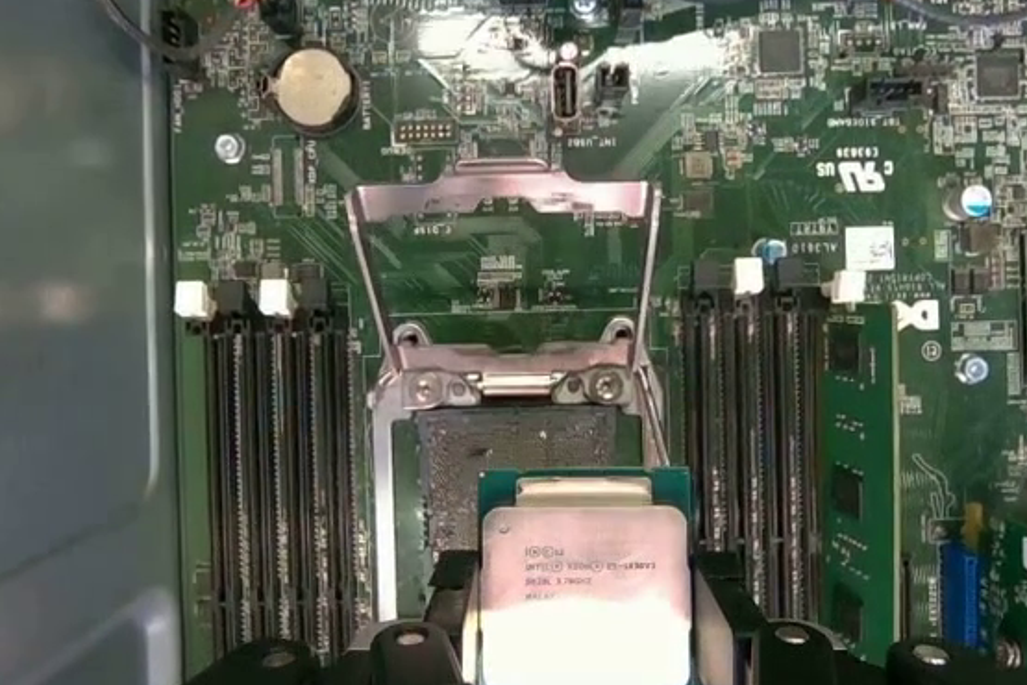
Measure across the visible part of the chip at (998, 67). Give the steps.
Actual size ≈ 1.2 cm
Edge pixels: (998, 50), (998, 97)
Apparent size = 97 - 50 = 47 px
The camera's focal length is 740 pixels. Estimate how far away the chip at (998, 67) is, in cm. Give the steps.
Depth = focal length × actual size / apparent size = 740 × 1.2 / 47 = 18.9 cm
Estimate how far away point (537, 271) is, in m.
0.193
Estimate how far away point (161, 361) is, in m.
0.188
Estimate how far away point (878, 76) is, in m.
0.194
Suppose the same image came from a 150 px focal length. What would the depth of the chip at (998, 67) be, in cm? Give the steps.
Depth = focal length × actual size / apparent size = 150 × 1.2 / 47 = 3.8 cm
